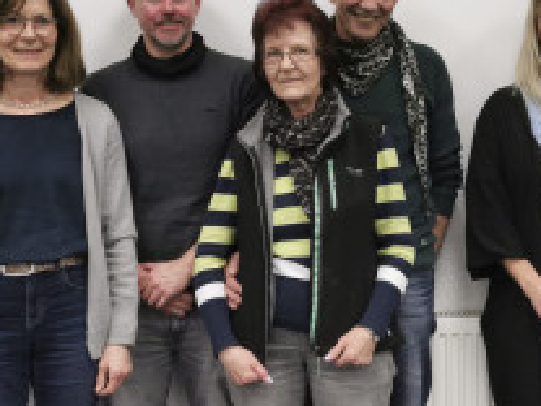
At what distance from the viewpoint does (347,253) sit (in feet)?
6.80

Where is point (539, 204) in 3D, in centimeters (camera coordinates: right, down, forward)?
(59, 0, 232)

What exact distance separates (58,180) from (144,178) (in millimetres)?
218

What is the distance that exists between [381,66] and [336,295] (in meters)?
0.53

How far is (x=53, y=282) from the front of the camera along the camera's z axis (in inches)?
83.4

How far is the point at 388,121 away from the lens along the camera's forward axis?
7.50ft

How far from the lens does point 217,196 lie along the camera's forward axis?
2.16m

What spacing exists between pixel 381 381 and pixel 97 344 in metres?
0.57

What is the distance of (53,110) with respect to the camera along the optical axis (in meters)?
2.17

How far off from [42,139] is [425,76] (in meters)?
0.83

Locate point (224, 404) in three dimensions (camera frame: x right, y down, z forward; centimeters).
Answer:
(-10, 44, 230)

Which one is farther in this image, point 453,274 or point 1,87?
point 453,274

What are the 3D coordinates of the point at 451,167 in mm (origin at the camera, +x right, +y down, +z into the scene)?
(403, -77, 2385)

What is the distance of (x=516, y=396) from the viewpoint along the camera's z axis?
2370 mm

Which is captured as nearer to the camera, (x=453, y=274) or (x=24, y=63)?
(x=24, y=63)

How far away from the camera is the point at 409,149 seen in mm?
2295

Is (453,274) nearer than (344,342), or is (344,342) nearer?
(344,342)

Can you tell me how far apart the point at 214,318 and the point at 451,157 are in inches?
26.5

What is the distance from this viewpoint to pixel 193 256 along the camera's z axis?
7.30 feet

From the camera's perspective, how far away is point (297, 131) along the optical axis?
2097mm

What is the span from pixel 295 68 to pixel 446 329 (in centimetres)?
82
